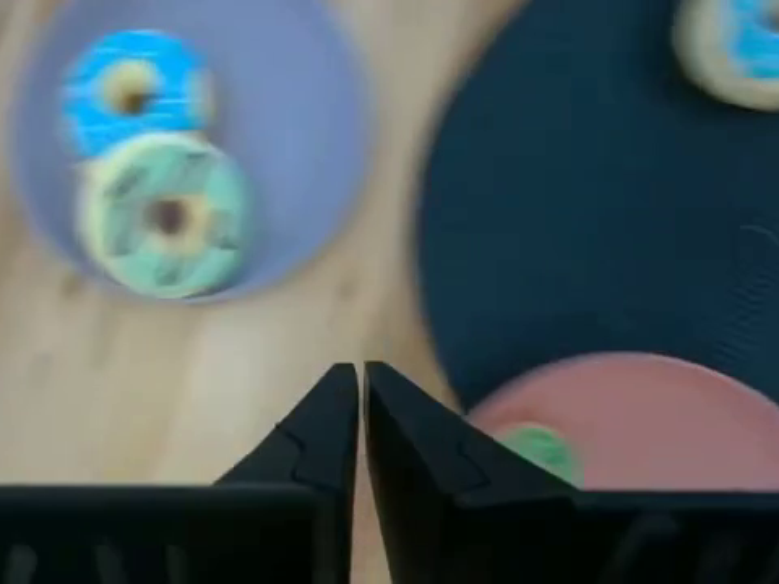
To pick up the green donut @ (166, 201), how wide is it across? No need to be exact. approx. 3 in
